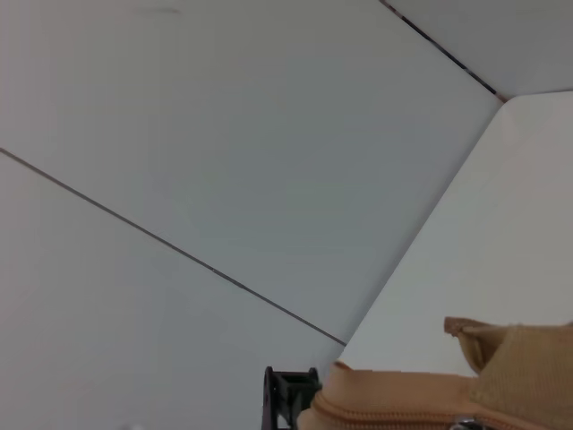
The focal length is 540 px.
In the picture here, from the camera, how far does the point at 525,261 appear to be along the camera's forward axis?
0.534 meters

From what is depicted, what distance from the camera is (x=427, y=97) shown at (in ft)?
2.386

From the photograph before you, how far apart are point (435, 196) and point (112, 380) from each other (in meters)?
0.489

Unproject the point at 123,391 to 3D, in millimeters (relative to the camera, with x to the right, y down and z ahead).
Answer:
(-218, 225, 704)

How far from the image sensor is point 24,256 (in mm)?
653

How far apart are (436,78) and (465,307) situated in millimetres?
319

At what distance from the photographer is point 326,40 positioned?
69.2cm

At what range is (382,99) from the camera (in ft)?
2.352

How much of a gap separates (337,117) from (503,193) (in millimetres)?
225

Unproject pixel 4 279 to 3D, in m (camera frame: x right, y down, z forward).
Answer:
(-0.342, 0.076, 0.652)

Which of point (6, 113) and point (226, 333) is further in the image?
point (226, 333)

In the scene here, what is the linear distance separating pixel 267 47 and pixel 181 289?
0.326 metres

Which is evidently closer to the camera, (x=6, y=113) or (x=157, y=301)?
(x=6, y=113)

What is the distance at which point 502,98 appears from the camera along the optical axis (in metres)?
0.735

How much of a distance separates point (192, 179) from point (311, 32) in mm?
238

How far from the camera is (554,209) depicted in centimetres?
53.9

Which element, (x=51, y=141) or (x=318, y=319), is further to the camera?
(x=318, y=319)

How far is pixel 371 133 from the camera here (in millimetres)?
721

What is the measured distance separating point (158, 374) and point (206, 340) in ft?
0.240

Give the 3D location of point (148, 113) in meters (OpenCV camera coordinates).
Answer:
(-0.175, -0.125, 0.658)

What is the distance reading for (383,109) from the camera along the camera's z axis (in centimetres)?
71.9
